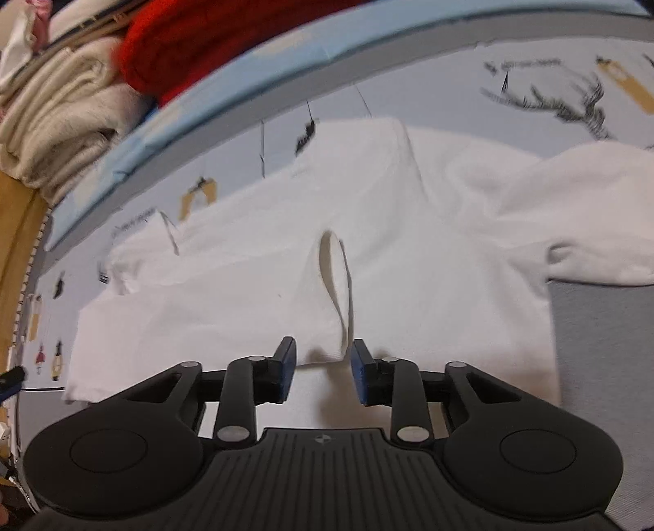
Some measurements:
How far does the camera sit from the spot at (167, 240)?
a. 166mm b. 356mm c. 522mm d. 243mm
b
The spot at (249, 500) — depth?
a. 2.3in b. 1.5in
b
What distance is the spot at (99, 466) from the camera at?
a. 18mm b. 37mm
b
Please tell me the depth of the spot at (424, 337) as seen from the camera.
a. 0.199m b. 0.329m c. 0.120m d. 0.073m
a
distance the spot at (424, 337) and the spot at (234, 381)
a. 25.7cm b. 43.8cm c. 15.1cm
c
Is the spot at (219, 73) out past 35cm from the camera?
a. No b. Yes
b
